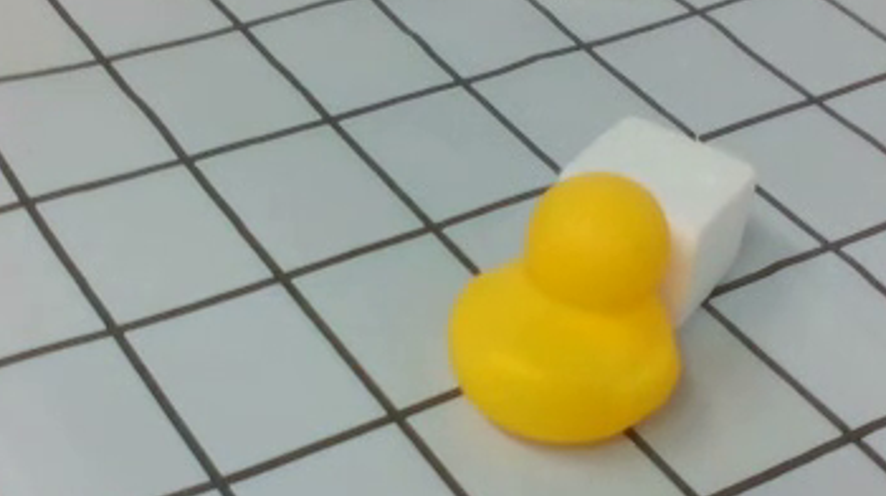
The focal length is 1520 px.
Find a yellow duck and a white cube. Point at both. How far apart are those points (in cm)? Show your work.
Yellow duck: at (573, 325), depth: about 29.4 cm
White cube: at (674, 201), depth: about 31.4 cm
Difference across the image: about 3.5 cm
Depth difference = 31.4 - 29.4 = 2.0 cm
Distance = sqrt(difference across the image^2 + depth difference^2) = sqrt(3.5^2 + 2.0^2) = 4.0 cm
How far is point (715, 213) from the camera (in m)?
0.312
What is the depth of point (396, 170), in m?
0.358
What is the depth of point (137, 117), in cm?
36.4
